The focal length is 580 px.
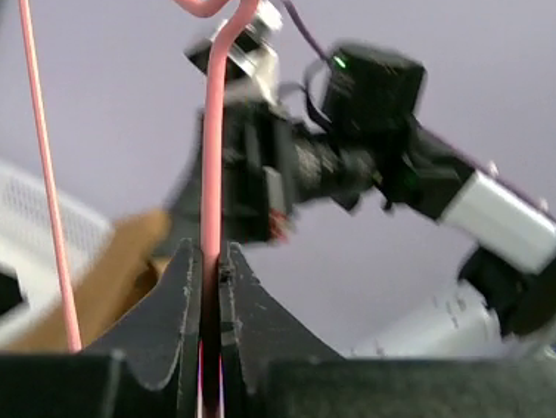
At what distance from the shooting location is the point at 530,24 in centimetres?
77.2

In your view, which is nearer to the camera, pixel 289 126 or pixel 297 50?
pixel 289 126

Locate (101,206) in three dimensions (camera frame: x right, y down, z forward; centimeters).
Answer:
(-31.7, -0.5, 100.6)

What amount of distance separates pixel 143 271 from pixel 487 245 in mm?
303

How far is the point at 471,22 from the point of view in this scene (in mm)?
786

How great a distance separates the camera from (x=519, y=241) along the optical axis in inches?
19.53

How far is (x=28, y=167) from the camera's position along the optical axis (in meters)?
1.023

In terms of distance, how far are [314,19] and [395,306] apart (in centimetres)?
45.8

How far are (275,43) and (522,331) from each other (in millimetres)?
519

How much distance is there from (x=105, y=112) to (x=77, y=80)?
7.6 centimetres

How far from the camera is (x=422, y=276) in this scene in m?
0.914

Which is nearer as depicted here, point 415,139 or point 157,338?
point 157,338

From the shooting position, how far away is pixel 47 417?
3.1 cm

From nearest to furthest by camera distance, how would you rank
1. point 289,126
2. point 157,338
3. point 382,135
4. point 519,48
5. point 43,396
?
point 43,396 → point 157,338 → point 289,126 → point 382,135 → point 519,48

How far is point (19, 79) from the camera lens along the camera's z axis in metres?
0.983

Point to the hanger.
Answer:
(213, 112)

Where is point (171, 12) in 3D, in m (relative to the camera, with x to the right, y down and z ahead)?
(-0.169, -0.313, 0.893)

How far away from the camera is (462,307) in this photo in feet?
1.878
